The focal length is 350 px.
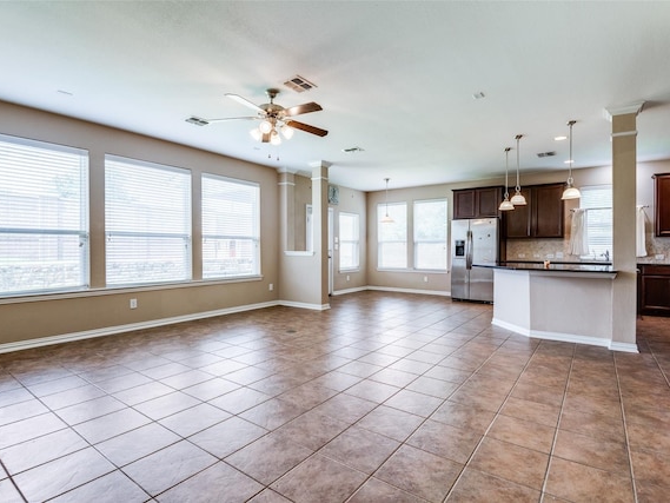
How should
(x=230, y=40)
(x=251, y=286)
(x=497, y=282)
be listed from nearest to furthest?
(x=230, y=40) < (x=497, y=282) < (x=251, y=286)

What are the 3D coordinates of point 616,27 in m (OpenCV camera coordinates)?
(2.02, -1.60, 2.42)

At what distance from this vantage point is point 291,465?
1.91m

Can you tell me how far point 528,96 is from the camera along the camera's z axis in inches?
139

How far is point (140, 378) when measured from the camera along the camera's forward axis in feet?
10.6

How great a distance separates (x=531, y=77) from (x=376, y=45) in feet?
5.12

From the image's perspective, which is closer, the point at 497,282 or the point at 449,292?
the point at 497,282

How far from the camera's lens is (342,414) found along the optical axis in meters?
2.49

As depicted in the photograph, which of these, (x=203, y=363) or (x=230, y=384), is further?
(x=203, y=363)

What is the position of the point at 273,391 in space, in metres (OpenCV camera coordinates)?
(-0.50, 1.15, 2.90)

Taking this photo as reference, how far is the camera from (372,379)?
311 centimetres

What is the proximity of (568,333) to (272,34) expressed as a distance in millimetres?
4566

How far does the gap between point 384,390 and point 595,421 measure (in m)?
1.48

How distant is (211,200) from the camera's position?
6.04 metres

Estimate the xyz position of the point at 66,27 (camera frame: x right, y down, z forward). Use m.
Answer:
(-1.94, -1.62, 2.62)

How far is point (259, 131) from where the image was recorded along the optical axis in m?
3.54

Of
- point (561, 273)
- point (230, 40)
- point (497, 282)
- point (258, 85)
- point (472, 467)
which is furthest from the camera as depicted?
point (497, 282)

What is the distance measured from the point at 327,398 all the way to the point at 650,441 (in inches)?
82.7

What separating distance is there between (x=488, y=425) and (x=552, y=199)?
5867 millimetres

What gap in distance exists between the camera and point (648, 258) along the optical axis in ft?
19.7

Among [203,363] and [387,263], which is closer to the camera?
[203,363]

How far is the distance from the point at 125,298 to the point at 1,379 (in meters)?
1.79

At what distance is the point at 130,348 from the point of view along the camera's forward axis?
418 cm
